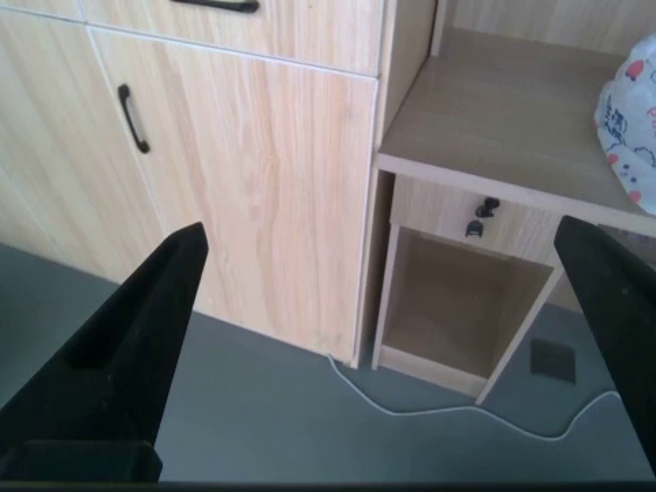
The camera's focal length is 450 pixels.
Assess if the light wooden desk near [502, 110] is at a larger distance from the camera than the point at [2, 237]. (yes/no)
No
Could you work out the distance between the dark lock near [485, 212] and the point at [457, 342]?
I get 48.2 centimeters.
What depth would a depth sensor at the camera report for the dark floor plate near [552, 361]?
It's roughly 106.2 centimeters from the lens.
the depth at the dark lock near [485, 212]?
Somewhere near 60.6 centimeters.
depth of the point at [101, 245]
Somewhere near 105.3 centimeters.
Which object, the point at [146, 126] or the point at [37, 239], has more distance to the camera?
The point at [37, 239] is the more distant one.
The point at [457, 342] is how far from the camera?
It's roughly 100.1 centimeters from the lens.
